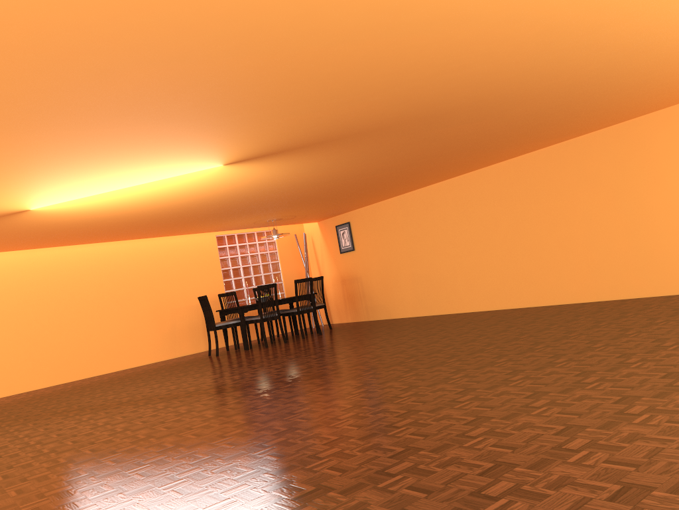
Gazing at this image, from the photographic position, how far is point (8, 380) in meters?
7.21

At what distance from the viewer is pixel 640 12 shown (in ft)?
9.51

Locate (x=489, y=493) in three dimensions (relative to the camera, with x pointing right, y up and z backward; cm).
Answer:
(43, -68, -168)

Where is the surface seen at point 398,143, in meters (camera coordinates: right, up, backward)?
(0.50, 0.93, -4.91)

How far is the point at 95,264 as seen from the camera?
8015 mm

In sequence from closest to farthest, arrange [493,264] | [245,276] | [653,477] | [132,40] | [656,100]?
[653,477] < [132,40] < [656,100] < [493,264] < [245,276]

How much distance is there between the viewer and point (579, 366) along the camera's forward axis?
313cm

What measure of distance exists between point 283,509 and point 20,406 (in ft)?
16.8

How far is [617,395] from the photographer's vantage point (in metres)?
2.45

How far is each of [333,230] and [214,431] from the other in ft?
21.5

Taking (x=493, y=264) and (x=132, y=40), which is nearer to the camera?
(x=132, y=40)

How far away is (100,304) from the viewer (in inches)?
314

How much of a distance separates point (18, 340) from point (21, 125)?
528cm

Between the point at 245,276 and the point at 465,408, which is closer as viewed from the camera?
the point at 465,408

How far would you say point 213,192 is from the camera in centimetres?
560

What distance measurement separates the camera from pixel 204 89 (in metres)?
2.91

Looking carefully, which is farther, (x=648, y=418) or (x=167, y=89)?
(x=167, y=89)

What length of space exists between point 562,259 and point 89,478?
17.2 feet

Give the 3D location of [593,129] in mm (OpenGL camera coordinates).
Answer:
(2503, 1240, -5804)

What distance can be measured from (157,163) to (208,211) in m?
2.53

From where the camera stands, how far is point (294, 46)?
2.57m

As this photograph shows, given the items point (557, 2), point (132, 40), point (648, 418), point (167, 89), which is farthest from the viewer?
point (167, 89)

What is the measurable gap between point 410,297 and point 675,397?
6033mm
